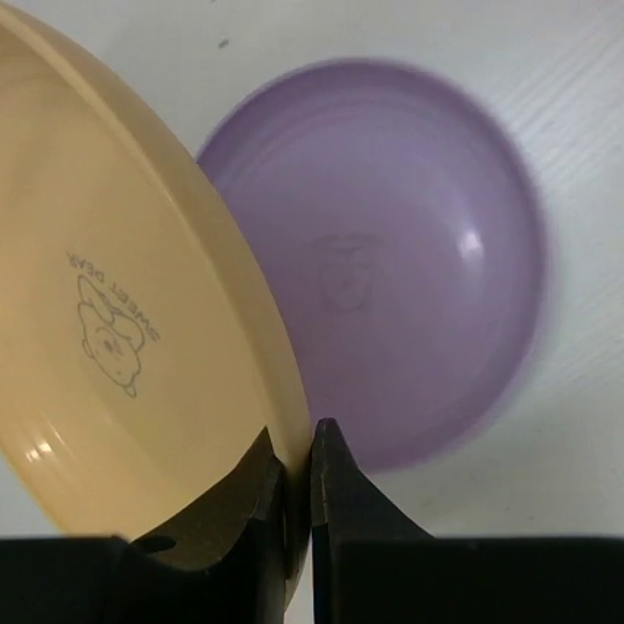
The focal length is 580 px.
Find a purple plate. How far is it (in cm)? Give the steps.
Location: (378, 197)
Endpoints: (317, 66), (477, 424)
Size in pixels = sqrt((477 - 317)**2 + (424 - 66)**2) = 392 px
Real size ~ 19.2 cm
Depth = focal length * real size / size in pixels = 580 * 19.2 / 392 = 28.4 cm
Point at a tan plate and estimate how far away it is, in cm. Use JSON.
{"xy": [85, 274], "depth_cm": 17.4}
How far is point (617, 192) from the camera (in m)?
0.26
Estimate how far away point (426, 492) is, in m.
0.31
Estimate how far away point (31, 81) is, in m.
0.14
